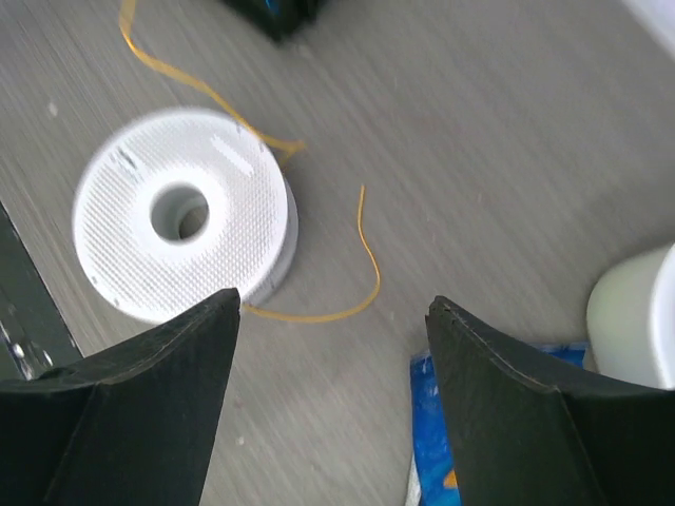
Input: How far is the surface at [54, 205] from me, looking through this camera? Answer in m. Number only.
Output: 0.451
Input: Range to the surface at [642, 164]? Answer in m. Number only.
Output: 0.426
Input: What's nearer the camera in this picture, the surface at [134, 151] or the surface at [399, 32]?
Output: surface at [134, 151]
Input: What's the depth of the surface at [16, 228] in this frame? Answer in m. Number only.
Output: 0.449
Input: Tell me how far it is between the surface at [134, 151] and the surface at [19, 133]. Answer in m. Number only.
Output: 0.195
